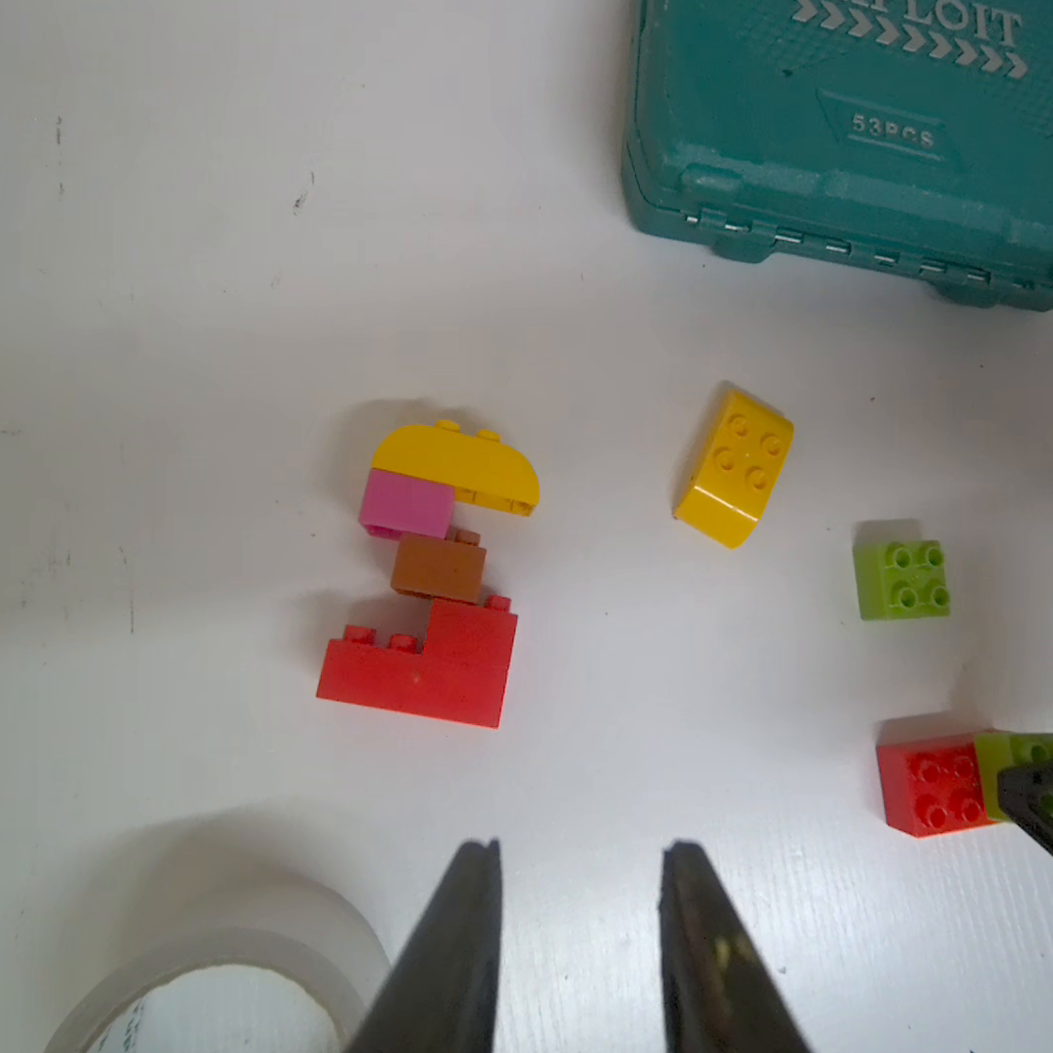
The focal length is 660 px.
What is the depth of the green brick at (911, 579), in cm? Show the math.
Actual span ≈ 3.6 cm
Opposite edges: (857, 583), (944, 578)
Span in pixels = √((944 - 857)² + (583 - 578)²) = 87 px
Distance from the camera = focal length · actual span / span in pixels = 660 · 3.6 / 87 = 27.3 cm
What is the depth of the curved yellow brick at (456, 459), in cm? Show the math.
Actual span ≈ 5.8 cm
Opposite edges: (386, 439), (538, 484)
Span in pixels = √((538 - 386)² + (484 - 439)²) = 159 px
Distance from the camera = focal length · actual span / span in pixels = 660 · 5.8 / 159 = 24.1 cm
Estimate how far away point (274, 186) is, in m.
0.283
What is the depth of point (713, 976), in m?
0.068
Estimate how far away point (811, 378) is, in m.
0.315
